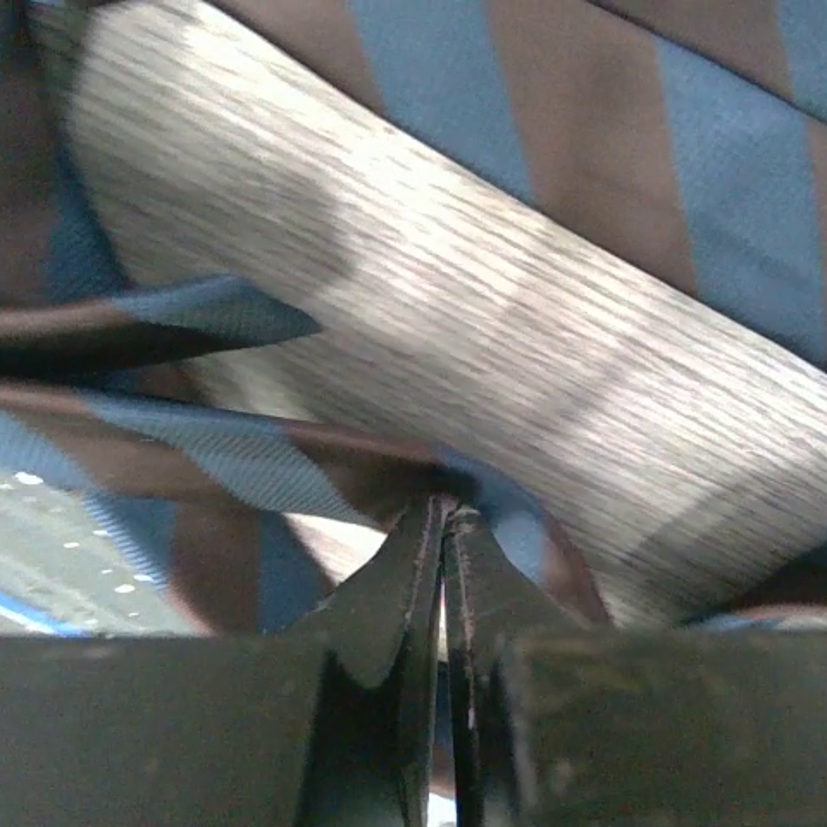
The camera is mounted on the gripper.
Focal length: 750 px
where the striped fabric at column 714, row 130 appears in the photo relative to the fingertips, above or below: above
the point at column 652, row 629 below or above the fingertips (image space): below
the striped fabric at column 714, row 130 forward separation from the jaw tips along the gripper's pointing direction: 2 cm
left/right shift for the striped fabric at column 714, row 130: 4 cm to the right
